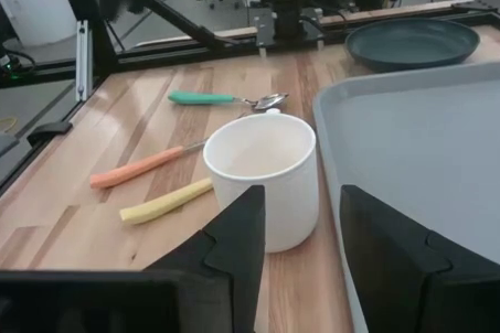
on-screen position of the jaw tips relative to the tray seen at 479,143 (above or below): Below.
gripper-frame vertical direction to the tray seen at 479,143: Down.
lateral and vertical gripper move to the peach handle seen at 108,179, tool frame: 0.189 m left, 0.128 m down.
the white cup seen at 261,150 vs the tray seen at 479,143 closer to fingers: The white cup.
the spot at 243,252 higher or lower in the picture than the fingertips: Lower.
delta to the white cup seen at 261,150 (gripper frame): 0.018 m left, 0.067 m down, 0.194 m forward.
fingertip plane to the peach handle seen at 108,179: 0.259 m.
